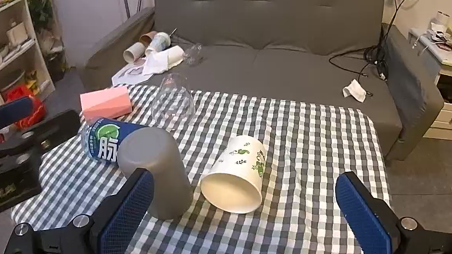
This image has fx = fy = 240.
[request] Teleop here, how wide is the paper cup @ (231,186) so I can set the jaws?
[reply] 6.0cm.
